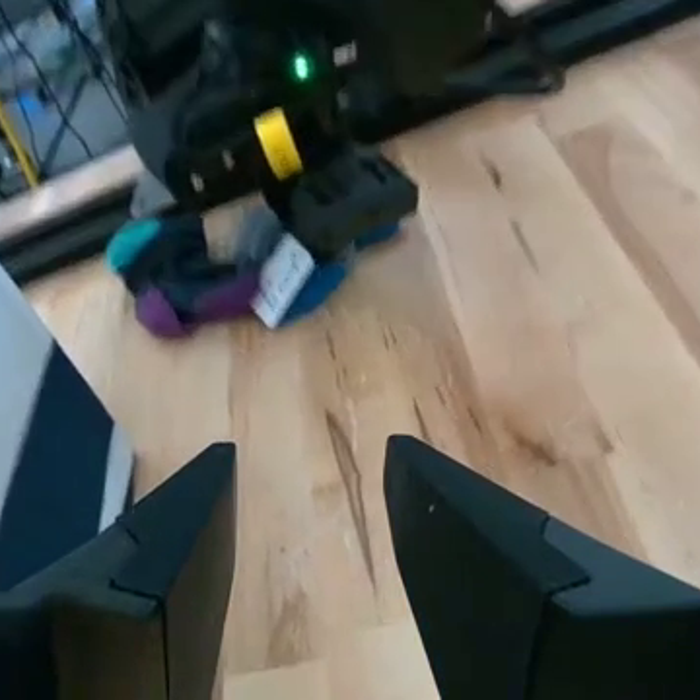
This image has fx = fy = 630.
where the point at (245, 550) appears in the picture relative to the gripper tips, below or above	Below.
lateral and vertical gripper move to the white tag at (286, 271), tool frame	0.3 cm to the right; 2.6 cm down.
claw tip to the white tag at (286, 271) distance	28.0 cm.
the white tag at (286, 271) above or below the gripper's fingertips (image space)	Above.
